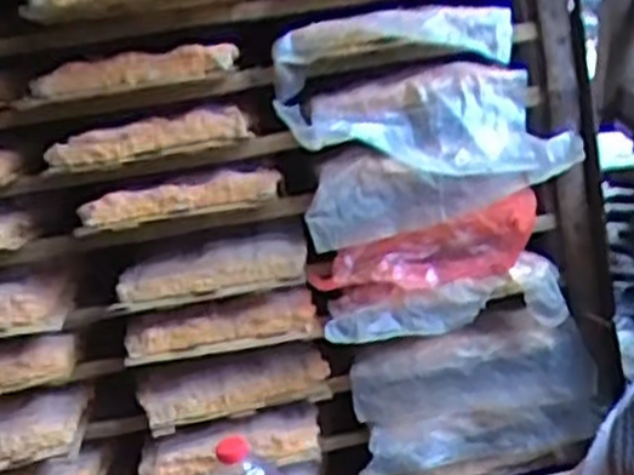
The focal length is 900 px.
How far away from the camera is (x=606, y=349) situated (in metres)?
1.114

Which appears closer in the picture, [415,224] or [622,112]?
[415,224]

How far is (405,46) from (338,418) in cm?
42.5

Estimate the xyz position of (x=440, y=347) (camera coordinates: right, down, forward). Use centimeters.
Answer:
(14.2, 12.6, 102.5)

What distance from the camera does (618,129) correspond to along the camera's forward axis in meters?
1.997

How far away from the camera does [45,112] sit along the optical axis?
0.956 metres

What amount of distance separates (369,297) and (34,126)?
16.09 inches

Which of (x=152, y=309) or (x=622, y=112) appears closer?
(x=152, y=309)

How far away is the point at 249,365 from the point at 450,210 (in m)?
0.287

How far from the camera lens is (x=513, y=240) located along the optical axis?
1052 millimetres

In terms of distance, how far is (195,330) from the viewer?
0.989m

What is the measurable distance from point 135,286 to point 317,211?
0.223 meters

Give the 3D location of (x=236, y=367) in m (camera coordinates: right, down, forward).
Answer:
(-0.089, 0.146, 1.002)

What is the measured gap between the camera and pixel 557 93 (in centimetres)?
105.5

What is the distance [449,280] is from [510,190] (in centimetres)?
12.4

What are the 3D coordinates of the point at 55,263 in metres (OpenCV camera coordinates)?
(-0.290, 0.029, 0.994)

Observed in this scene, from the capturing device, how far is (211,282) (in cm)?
97.4

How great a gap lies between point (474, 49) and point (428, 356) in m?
0.353

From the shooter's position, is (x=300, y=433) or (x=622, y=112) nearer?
(x=300, y=433)

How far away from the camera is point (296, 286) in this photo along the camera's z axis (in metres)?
0.994

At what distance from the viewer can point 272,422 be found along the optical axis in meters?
1.009
